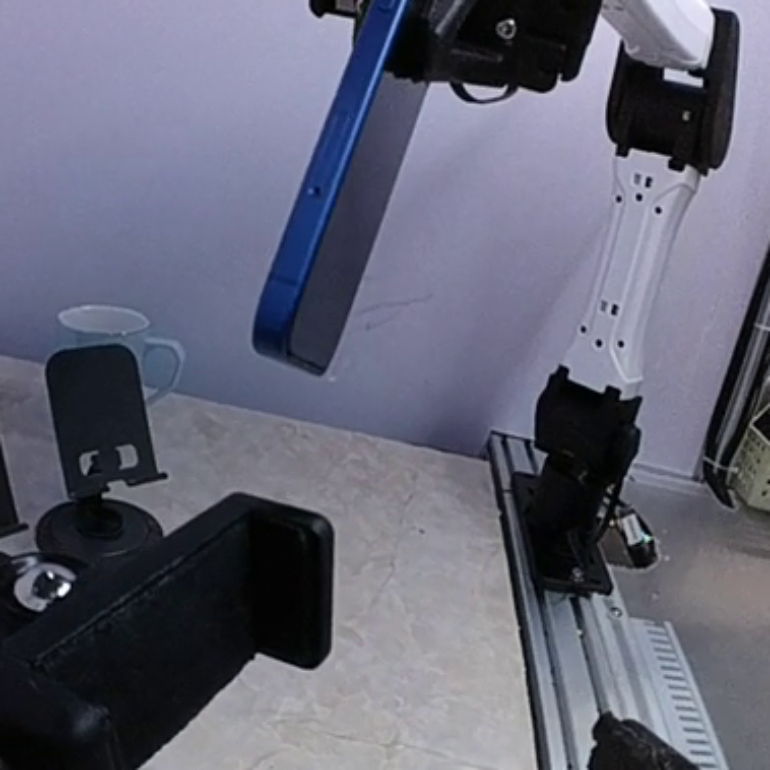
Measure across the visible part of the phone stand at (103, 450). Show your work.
Physical span: about 14.7 cm
Opposite edges: (98, 560), (109, 347)
Apparent span = sqrt((109 - 98)^2 + (560 - 347)^2) = 213 px
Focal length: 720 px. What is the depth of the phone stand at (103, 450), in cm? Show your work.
Distance from the camera = focal length * physical span / apparent span = 720 * 14.7 / 213 = 49.7 cm
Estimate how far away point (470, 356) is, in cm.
80.2
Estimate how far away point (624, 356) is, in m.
0.514
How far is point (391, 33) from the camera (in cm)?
13.6
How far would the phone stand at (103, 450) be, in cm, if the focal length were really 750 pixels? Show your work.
Distance from the camera = focal length * physical span / apparent span = 750 * 14.7 / 213 = 51.8 cm
